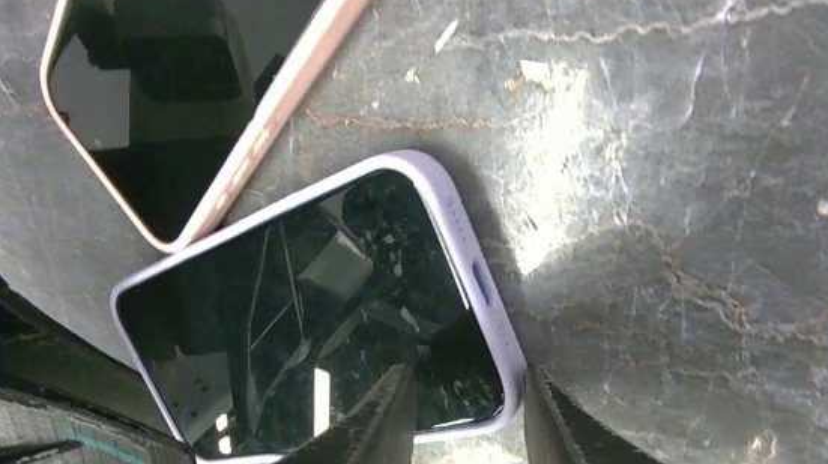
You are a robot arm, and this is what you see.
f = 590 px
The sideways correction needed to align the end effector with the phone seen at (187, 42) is 8 centimetres left.
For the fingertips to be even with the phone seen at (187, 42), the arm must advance 7 centimetres.
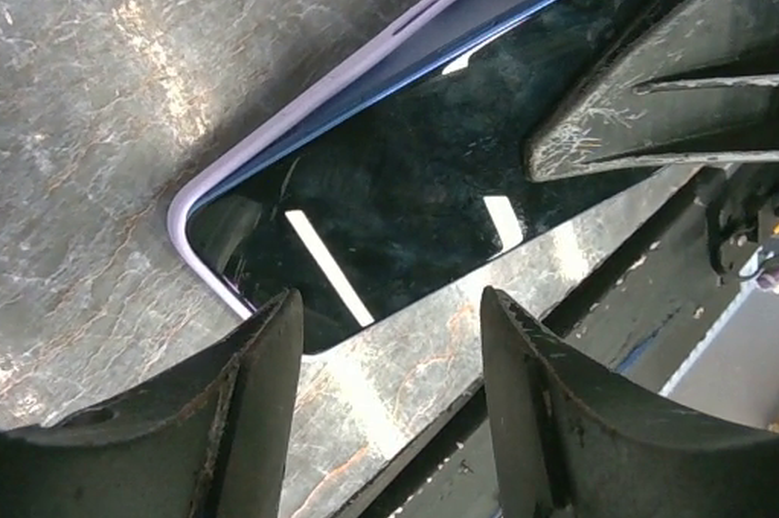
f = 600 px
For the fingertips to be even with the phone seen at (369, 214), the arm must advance 4 centimetres.
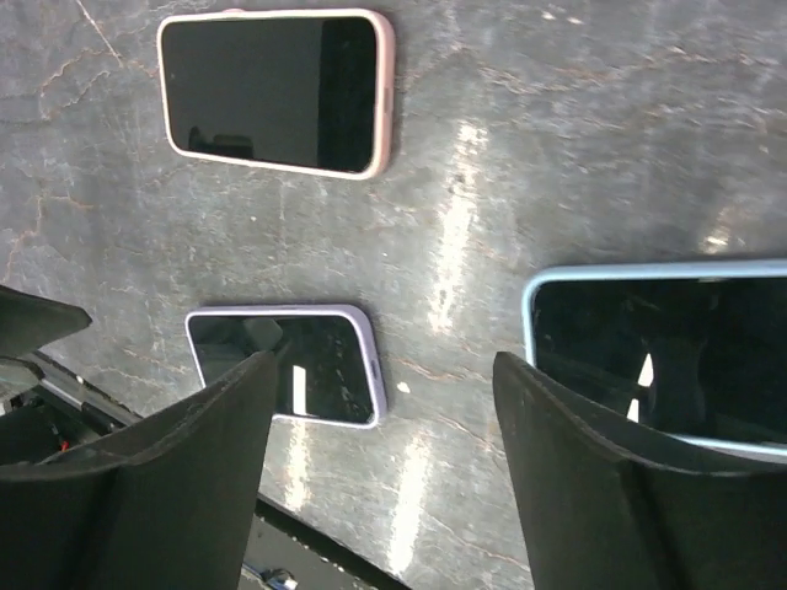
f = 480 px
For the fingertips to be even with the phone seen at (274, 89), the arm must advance 16 centimetres.
